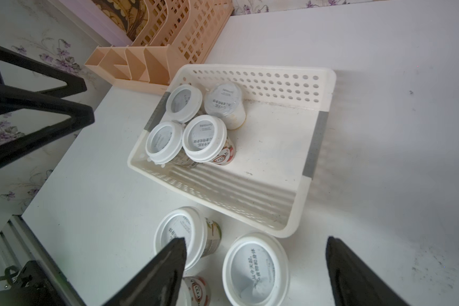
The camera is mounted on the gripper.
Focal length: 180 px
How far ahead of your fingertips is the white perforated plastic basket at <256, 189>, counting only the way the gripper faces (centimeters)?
Approximately 16.9 centimeters
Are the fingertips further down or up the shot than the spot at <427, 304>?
Up
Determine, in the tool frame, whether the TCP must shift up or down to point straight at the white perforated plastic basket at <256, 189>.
Down
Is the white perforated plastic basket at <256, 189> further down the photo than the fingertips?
No
